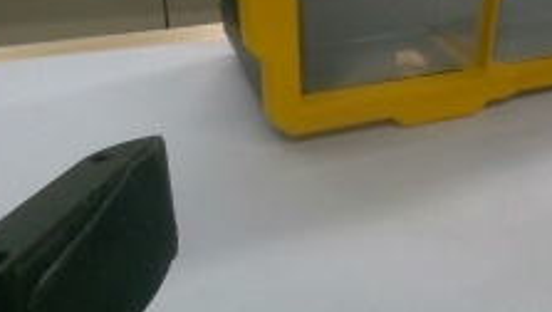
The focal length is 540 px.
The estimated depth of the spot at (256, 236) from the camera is 24 centimeters.
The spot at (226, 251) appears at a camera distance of 23 centimeters.
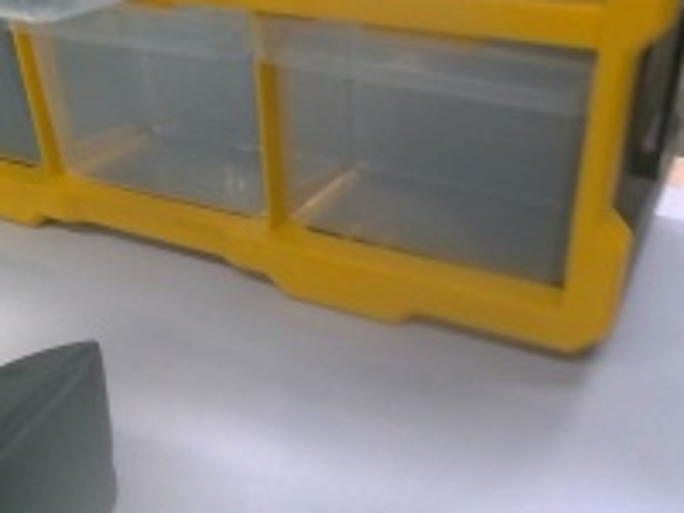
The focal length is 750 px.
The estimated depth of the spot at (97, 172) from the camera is 35 centimeters.
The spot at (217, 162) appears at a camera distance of 31 centimeters.
